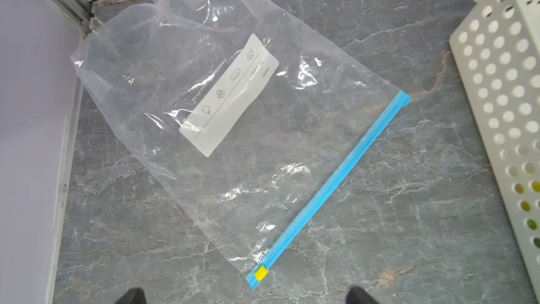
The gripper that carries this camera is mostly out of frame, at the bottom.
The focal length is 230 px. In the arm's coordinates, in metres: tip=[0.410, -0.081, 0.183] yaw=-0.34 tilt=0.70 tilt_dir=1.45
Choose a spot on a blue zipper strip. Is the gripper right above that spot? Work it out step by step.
Blue zipper strip: at (401, 100)
Going straight down, the gripper lands at: (267, 252)
Error right in the picture ≈ 0.155 m
Error up in the picture ≈ 0.155 m
Picture right, in the arm's axes = (cos(yaw), sin(yaw)) = (cos(-0.34), sin(-0.34)) = (0.943, -0.333)
Picture up, in the arm's axes = (-sin(yaw), cos(yaw)) = (0.333, 0.943)
Move = error right · picture right + error up · picture up = 0.155 · (0.943, -0.333) + 0.155 · (0.333, 0.943) = (0.198, 0.095) m
Goal = tip + move = (0.410, -0.081) + (0.198, 0.095) = (0.608, 0.014) m
Distance to move = √(0.198² + 0.095²) = 0.220 m
Lined up (within 0.02 m)? 0.220 ≥ 0.02, so no
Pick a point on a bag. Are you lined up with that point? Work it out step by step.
Bag: at (235, 102)
Going straight down, the gripper lands at: (267, 252)
Error right in the picture ≈ -0.035 m
Error up in the picture ≈ 0.176 m
Picture right, in the arm's axes = (cos(yaw), sin(yaw)) = (cos(-0.34), sin(-0.34)) = (0.943, -0.333)
Picture up, in the arm's axes = (-sin(yaw), cos(yaw)) = (0.333, 0.943)
Move = error right · picture right + error up · picture up = -0.035 · (0.943, -0.333) + 0.176 · (0.333, 0.943) = (0.026, 0.178) m
Goal = tip + move = (0.410, -0.081) + (0.026, 0.178) = (0.436, 0.097) m
Distance to move = √(0.026² + 0.178²) = 0.180 m
Lined up (within 0.02 m)? 0.180 ≥ 0.02, so no
